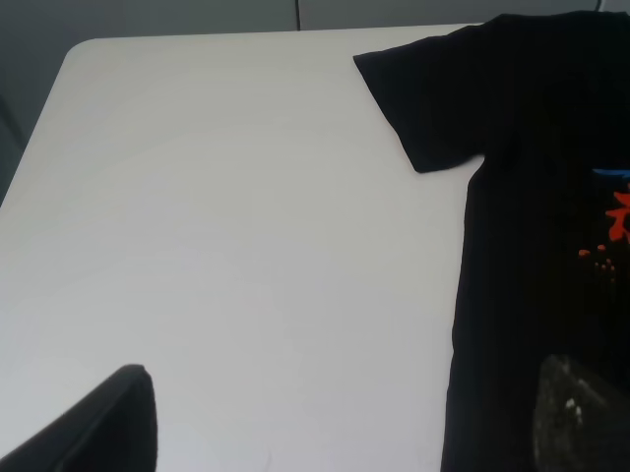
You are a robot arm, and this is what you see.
Under 0.94m from my fingertips to the shirt at (x=527, y=216)?
Yes.
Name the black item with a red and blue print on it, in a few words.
A black T-shirt
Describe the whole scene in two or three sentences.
A black short-sleeved shirt with a red and blue print lies spread out on the right side of a plain white table, partly out of view. The rest of the tabletop is empty. Two dark gripper fingers show at the bottom corners of the photo.
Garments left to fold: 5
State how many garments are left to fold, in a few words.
5 garments
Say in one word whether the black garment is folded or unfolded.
Unfolded
